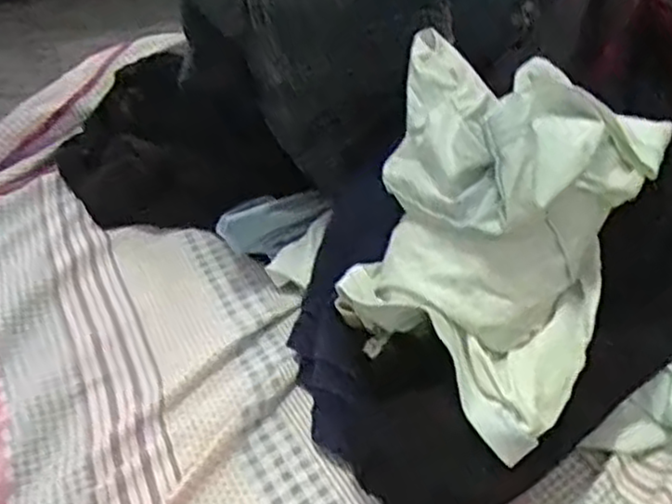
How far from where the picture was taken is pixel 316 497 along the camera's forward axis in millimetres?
429

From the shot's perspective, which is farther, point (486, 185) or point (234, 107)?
point (234, 107)

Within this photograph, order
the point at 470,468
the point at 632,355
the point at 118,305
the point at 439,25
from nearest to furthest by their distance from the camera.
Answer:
the point at 470,468 < the point at 632,355 < the point at 439,25 < the point at 118,305

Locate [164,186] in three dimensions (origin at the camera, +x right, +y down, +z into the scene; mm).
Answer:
(-162, -62, 735)

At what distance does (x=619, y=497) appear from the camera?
1.340ft

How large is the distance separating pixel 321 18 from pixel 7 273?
1.058 ft

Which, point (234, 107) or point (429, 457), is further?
point (234, 107)

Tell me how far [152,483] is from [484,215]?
24.6 cm

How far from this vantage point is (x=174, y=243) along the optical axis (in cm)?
65.4

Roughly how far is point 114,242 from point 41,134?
0.585 ft

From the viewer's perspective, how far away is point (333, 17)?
1.759 feet

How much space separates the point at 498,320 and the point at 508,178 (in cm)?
8.1

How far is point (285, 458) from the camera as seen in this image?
45.5cm

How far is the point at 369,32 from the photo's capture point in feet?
1.79

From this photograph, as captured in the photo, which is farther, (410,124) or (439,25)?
(439,25)

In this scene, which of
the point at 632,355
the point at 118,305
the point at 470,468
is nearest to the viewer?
the point at 470,468

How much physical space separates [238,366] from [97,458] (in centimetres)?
11.0

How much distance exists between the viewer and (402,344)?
1.466ft

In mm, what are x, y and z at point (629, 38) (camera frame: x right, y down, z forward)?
(219, -159, 545)

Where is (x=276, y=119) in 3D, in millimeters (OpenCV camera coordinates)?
(-49, -111, 639)

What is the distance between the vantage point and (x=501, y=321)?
418mm

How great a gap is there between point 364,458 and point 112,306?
0.863 ft

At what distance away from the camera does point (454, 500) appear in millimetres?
399
